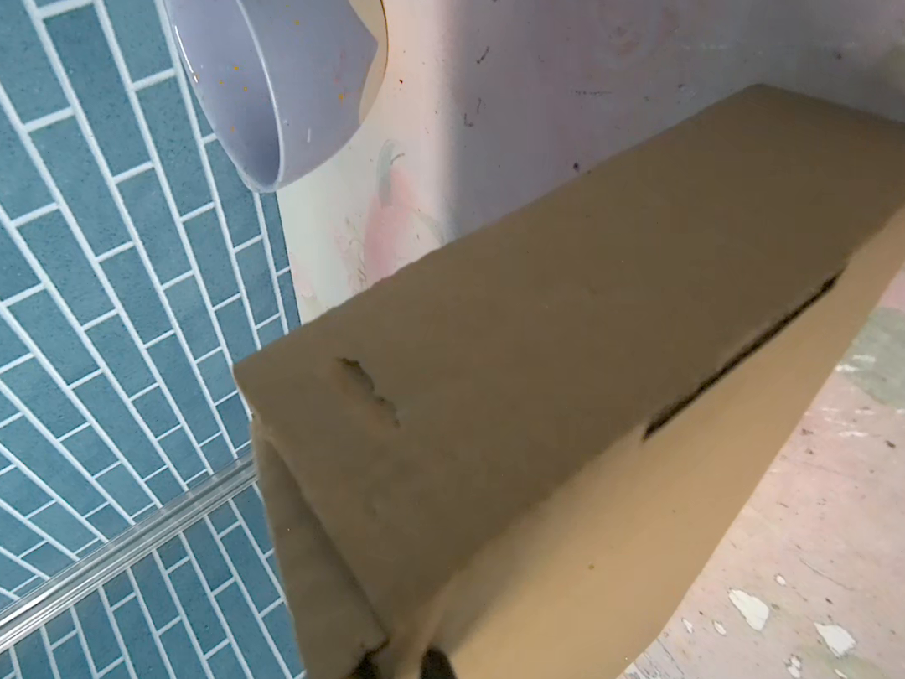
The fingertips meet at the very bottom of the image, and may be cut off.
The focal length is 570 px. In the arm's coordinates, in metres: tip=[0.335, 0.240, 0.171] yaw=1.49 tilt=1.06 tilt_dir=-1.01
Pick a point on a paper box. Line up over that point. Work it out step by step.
Paper box: at (525, 422)
Where the gripper would land: (861, 270)
Gap right in the image ≈ -0.012 m
Gap up in the image ≈ 0.025 m, after correcting for the viewing angle (in raw pixels, the point is below the landing spot)
Image right, in the arm's axes = (cos(yaw), sin(yaw)) = (cos(1.49), sin(1.49)) = (0.081, 0.997)
Image up, in the arm's axes = (-sin(yaw), cos(yaw)) = (-0.997, 0.081)
Move = gap right × image right + gap up × image up = -0.012 × (0.081, 0.997) + 0.025 × (-0.997, 0.081) = (-0.026, -0.010) m
New position = tip + move = (0.335, 0.240) + (-0.026, -0.010) = (0.309, 0.230) m
Length of the move = √((-0.026)² + (-0.010)²) = 0.028 m
Lined up before the move (within 0.02 m)? 0.028 ≥ 0.02, so no
